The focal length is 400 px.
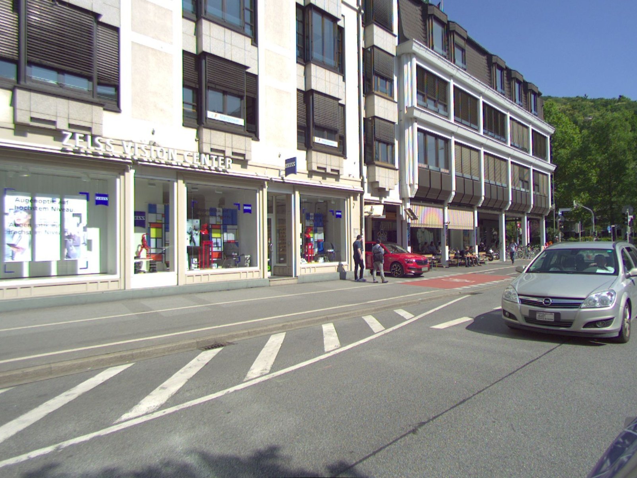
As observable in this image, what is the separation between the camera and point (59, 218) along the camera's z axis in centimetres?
1072

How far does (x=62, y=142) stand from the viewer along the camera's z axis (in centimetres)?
947

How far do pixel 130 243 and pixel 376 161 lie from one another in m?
11.5

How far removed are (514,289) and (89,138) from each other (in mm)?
10049

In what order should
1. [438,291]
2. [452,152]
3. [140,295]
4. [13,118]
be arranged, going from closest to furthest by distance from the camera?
1. [13,118]
2. [140,295]
3. [438,291]
4. [452,152]

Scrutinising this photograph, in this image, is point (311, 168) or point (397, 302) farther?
point (311, 168)

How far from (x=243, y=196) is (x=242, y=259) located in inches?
86.9

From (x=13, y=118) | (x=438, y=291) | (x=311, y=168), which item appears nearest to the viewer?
(x=13, y=118)

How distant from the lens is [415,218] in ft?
65.4

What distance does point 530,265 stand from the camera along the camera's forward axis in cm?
731

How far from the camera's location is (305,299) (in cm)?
1075

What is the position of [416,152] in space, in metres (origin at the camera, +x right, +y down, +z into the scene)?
(5.01, -4.24, 20.15)

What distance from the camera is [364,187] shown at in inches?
690

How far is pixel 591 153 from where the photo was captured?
245 ft

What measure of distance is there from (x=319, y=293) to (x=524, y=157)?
1022 inches

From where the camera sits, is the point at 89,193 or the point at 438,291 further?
the point at 438,291

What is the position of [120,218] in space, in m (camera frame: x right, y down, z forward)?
(-5.32, -0.53, 10.63)

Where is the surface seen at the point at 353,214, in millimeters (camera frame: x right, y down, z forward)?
(1526, -1004, 17014)

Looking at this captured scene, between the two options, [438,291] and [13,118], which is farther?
[438,291]

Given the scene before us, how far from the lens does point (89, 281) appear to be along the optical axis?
10.1 metres

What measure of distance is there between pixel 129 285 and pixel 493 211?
2471 centimetres

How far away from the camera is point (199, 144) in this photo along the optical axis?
40.1ft

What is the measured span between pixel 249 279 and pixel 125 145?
540 centimetres
